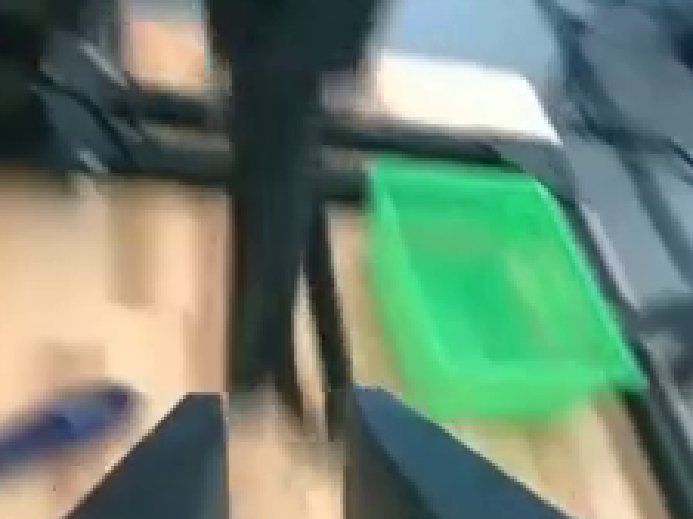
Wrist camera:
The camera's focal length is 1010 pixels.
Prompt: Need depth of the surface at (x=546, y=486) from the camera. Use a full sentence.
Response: In this image, the depth of the surface at (x=546, y=486) is roughly 0.537 m.

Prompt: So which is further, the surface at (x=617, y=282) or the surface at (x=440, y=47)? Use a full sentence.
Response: Looking at the surface at (x=617, y=282) and the surface at (x=440, y=47), the one further back is the surface at (x=440, y=47).

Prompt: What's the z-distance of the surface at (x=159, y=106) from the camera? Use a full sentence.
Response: The estimated depth of the surface at (x=159, y=106) from the camera is 0.626 m.

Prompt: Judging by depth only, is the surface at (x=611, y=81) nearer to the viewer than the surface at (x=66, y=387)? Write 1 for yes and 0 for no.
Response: 0

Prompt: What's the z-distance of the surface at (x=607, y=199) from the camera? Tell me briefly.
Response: The scene depth at the surface at (x=607, y=199) is 2.311 m.

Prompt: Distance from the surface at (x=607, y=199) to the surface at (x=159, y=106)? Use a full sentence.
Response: The vector from the surface at (x=159, y=106) to the surface at (x=607, y=199) has a length of 1.817 m.

